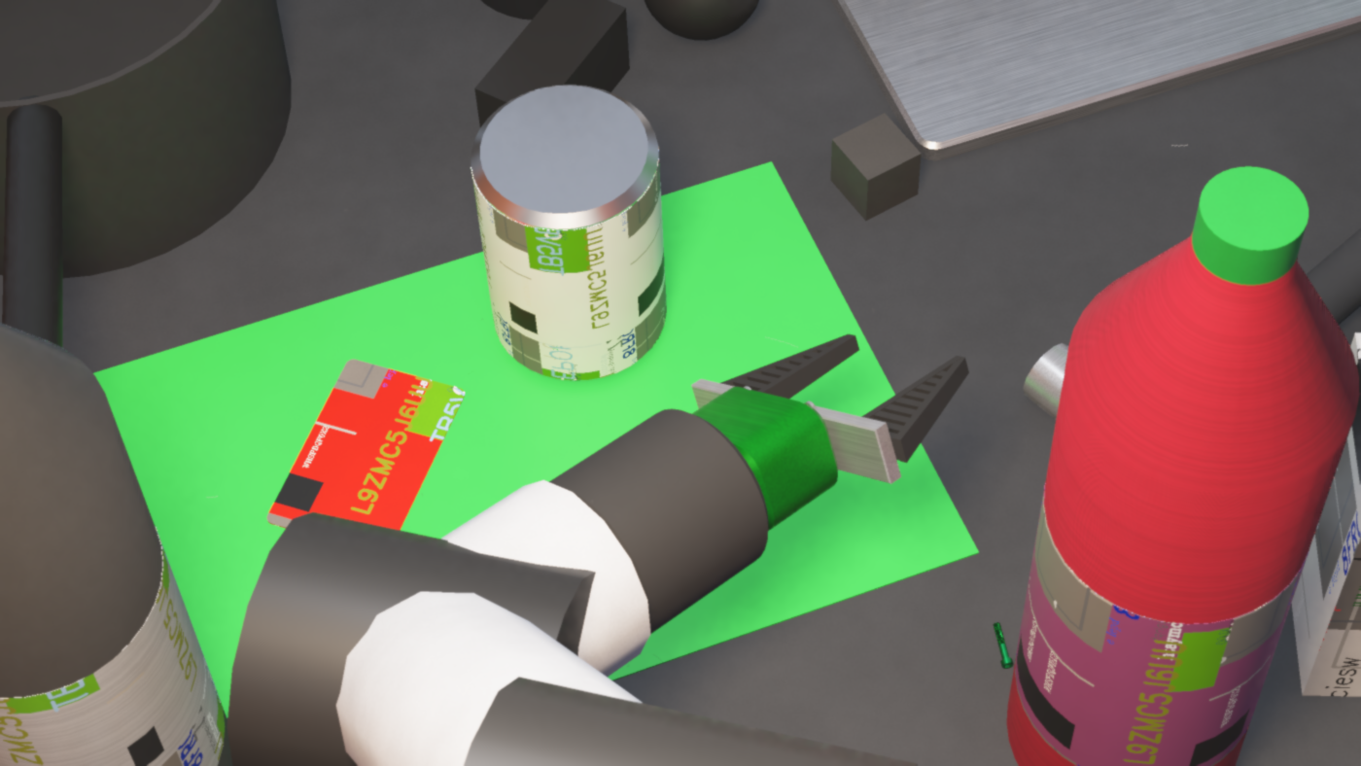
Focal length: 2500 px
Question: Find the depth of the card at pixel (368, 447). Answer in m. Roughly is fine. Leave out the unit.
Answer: 1.03

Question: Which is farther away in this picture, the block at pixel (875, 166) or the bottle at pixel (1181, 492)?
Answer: block

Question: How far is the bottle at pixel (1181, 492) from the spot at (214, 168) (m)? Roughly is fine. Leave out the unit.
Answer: 0.50

